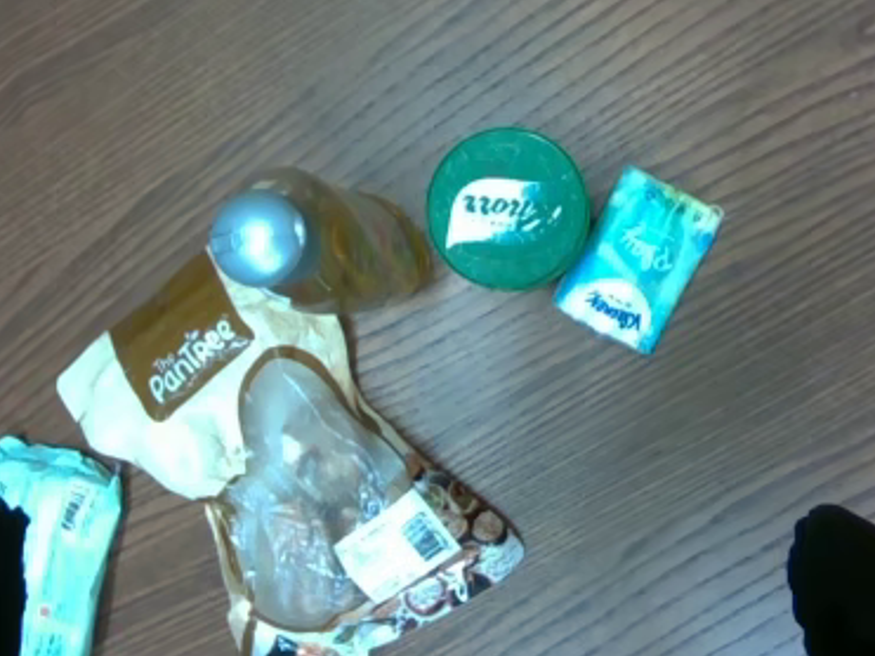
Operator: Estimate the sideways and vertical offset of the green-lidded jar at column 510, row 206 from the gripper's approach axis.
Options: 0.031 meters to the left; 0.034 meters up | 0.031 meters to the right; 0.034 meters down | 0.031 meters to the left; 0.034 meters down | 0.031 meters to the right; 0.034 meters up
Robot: 0.031 meters to the right; 0.034 meters down
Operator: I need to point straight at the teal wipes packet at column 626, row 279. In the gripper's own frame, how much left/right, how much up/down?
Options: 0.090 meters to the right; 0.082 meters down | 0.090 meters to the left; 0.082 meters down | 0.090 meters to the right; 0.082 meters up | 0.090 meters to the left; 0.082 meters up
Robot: 0.090 meters to the right; 0.082 meters down
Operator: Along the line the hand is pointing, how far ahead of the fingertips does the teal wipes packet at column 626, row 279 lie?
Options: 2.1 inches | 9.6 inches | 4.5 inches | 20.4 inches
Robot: 9.6 inches
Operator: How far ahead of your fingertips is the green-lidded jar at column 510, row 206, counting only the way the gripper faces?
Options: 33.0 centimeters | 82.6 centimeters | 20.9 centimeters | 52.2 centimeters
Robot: 20.9 centimeters
